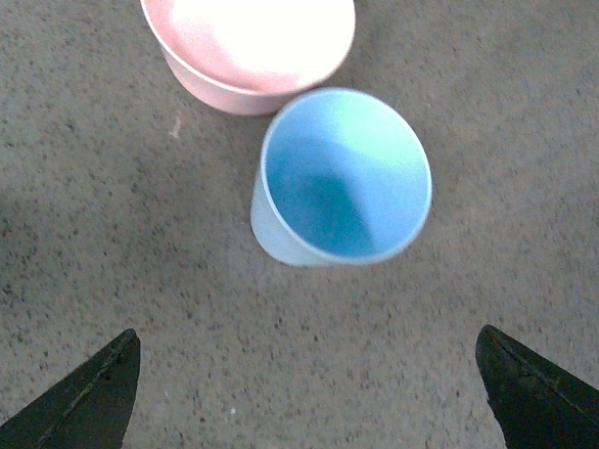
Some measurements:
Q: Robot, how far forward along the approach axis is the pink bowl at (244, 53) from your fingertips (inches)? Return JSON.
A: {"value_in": 8.2}
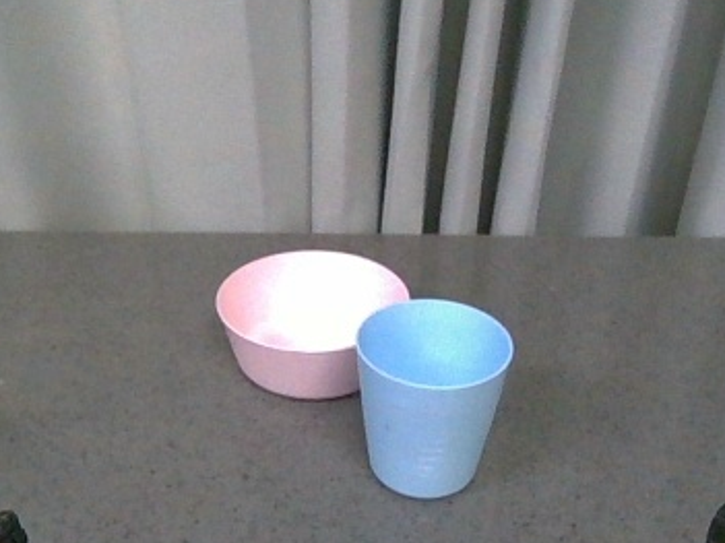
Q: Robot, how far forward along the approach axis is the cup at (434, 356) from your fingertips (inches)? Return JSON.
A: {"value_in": 11.9}
